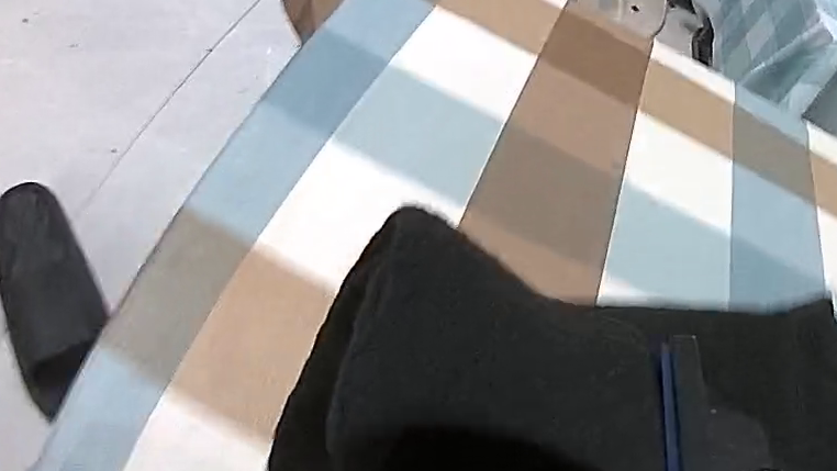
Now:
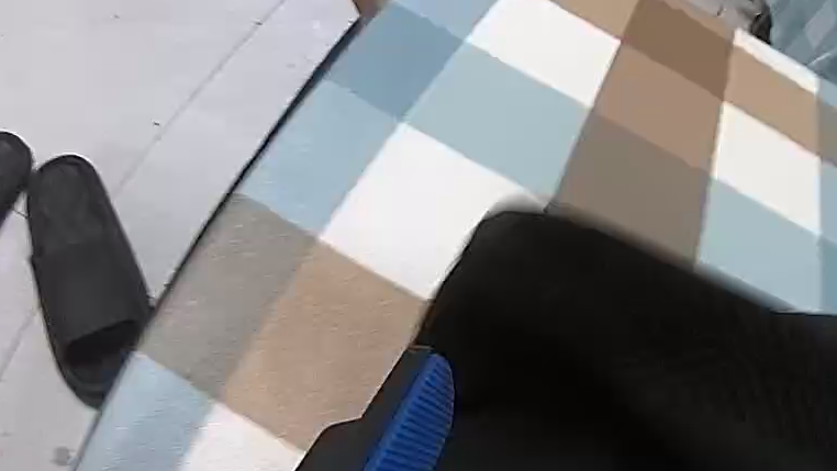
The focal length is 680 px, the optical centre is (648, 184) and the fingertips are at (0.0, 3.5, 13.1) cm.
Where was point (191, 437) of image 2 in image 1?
[136, 435]
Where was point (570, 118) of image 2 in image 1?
[487, 131]
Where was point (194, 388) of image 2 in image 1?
[141, 387]
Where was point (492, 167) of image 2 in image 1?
[413, 178]
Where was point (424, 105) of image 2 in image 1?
[350, 124]
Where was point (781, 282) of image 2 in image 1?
[689, 279]
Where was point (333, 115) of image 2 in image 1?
[268, 135]
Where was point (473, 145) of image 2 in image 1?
[396, 158]
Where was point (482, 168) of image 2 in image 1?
[404, 179]
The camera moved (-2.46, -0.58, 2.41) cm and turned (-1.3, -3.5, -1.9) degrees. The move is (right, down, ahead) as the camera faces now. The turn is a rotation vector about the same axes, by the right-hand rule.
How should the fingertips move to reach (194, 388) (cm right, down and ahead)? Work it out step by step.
In image 1: (141, 387)
Lens distortion: too large to triangulate
Depth by eye ≈ 17.1 cm
Right of the camera ≈ -14.2 cm
Down from the camera ≈ 6.4 cm
Offset = (right, down, depth) - fingertips = (-14.2, 6.4, 17.1) - (0.0, 3.5, 13.1) = (-14.2, 2.9, 4.0) cm
Would closing now pinch that exact spot? no
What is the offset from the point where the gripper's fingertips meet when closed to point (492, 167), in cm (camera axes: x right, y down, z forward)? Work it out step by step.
In image 1: (413, 178)
Lens distortion: too large to triangulate
Depth by eye ≈ 29.5 cm
Right of the camera = (x - centre x) · depth / focal length = (492 - 648) · 29.5 / 680 = -6.8 cm
Down from the camera = (y - centre y) · depth / focal length = (167 - 184) · 29.5 / 680 = -0.7 cm
Offset = (right, down, depth) - fingertips = (-6.8, -0.7, 29.5) - (0.0, 3.5, 13.1) = (-6.8, -4.2, 16.4) cm
Would closing now pinch that exact spot? no
